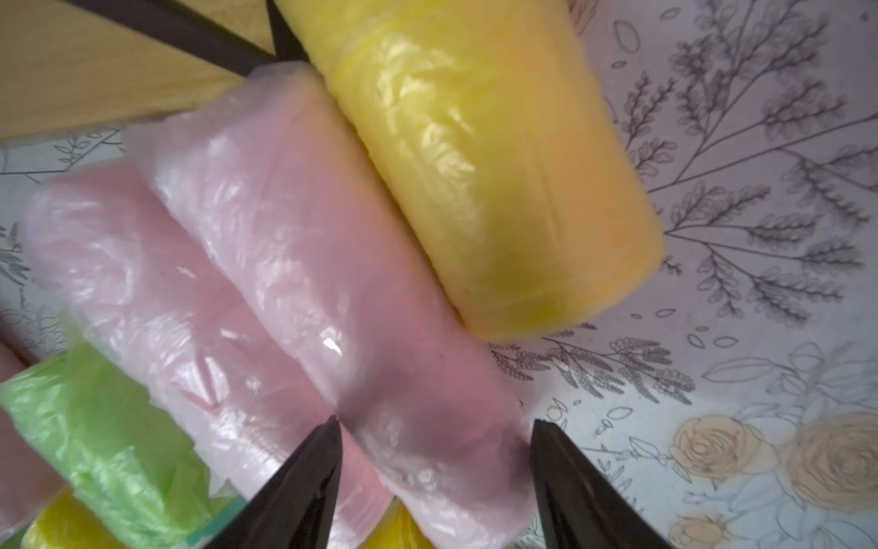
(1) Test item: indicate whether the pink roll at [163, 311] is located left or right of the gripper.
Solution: left
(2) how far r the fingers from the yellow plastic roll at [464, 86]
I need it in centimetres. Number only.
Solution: 9.2
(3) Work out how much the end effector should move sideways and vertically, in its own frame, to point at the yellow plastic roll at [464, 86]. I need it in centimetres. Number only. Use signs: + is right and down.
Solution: [0.6, -9.1]
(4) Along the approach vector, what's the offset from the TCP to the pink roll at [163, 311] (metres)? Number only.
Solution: 0.018
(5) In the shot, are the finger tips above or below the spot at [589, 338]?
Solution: below
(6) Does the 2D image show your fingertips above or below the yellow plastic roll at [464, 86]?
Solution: below
